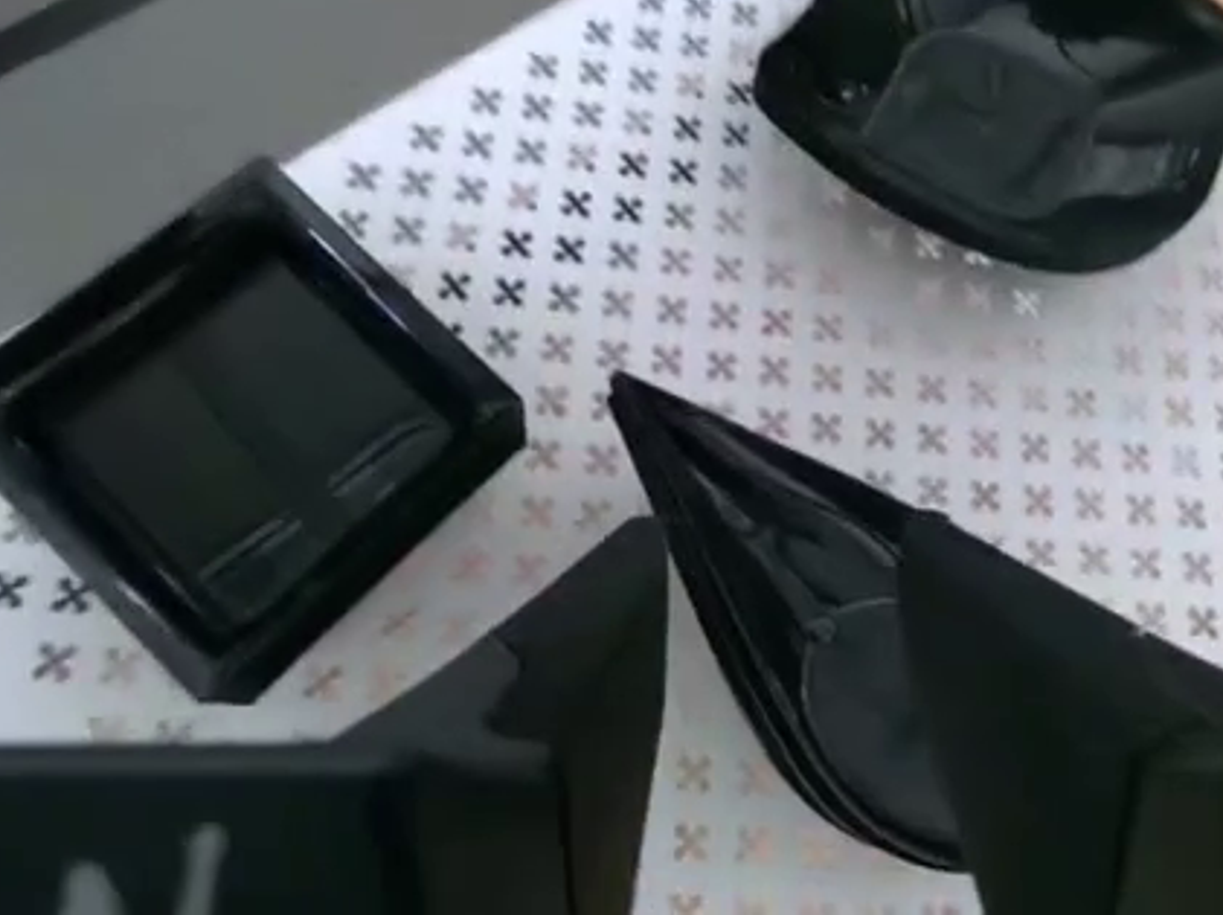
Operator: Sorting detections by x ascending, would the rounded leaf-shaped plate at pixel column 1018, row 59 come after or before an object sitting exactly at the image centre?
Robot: after
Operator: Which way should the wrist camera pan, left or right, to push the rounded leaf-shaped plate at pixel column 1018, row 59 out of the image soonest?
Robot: left
